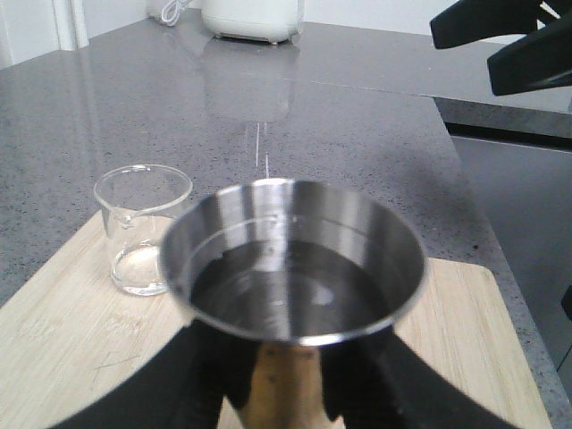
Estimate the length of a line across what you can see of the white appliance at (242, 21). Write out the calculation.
Physical span ≈ 20.6 cm
Opposite edges: (204, 21), (301, 21)
Span in the image = 301 − 204 = 97 px
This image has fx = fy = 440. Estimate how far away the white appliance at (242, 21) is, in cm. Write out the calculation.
Depth = focal length × physical span ÷ span in the image = 440 × 20.6 ÷ 97 = 93.4 cm
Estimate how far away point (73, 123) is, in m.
0.494
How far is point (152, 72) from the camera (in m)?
0.684
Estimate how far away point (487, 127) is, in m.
0.721
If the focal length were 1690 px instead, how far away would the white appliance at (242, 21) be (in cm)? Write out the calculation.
Depth = focal length × physical span ÷ span in the image = 1690 × 20.6 ÷ 97 = 358.9 cm
